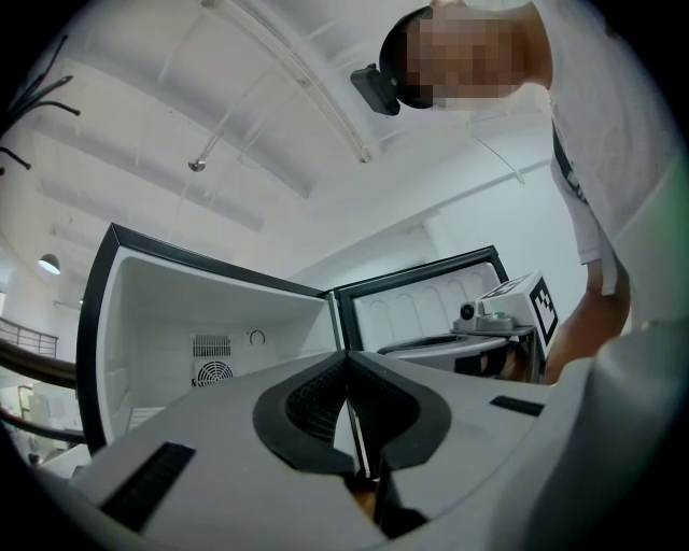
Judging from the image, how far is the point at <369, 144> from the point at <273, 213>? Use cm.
253.7
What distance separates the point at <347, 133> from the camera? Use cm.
217.3
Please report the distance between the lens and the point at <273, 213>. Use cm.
352.7
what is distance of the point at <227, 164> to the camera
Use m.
2.219
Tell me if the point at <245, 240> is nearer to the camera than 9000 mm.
yes
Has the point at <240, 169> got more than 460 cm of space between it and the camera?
no
